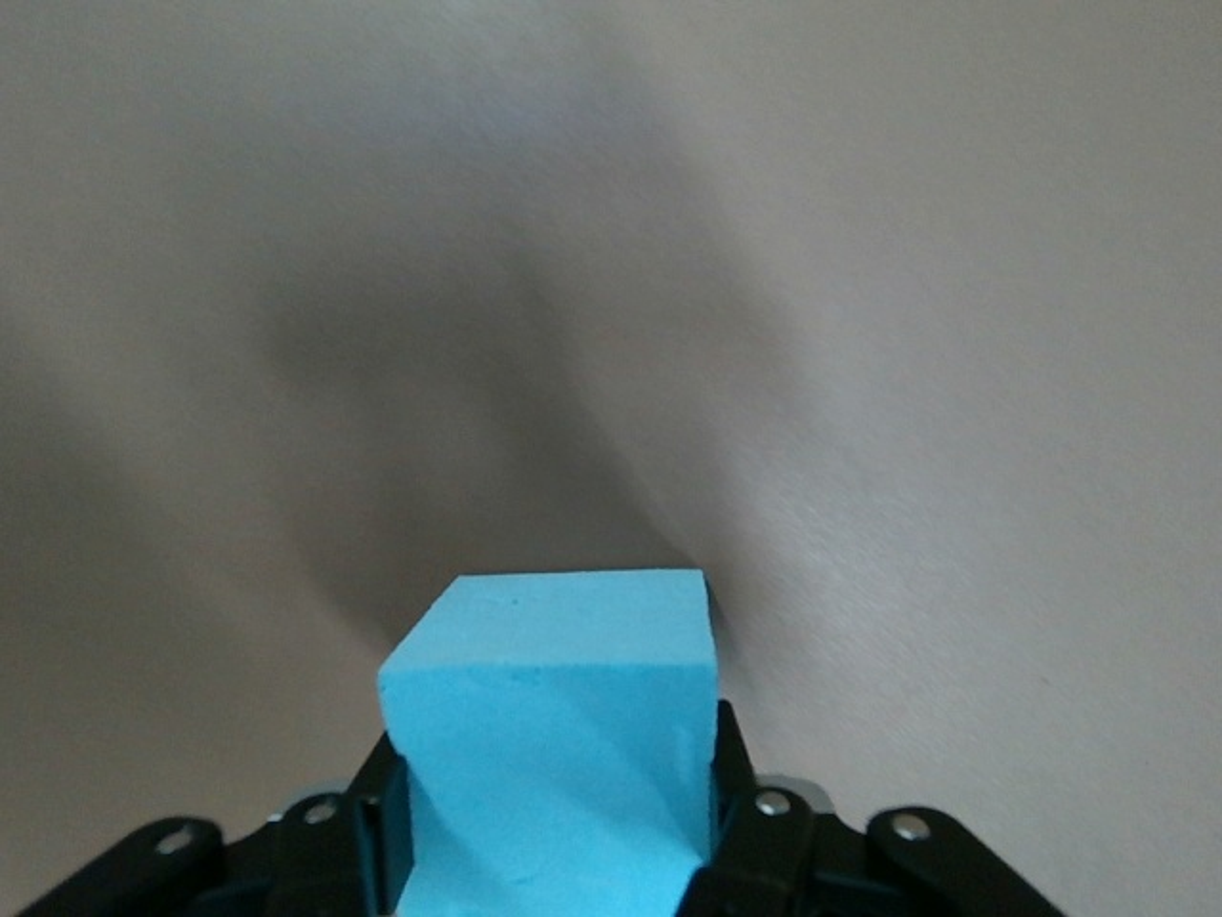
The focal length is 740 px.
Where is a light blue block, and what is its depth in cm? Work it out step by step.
Location: (548, 698)
Endpoints: (400, 751), (713, 741)
Apparent size = √((713 - 400)² + (751 - 741)²) = 313 px
Actual size ≈ 5.6 cm
Depth = focal length × actual size / apparent size = 740 × 5.6 / 313 = 13.2 cm
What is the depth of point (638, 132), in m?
0.173
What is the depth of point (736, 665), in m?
0.185
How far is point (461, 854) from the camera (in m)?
0.135
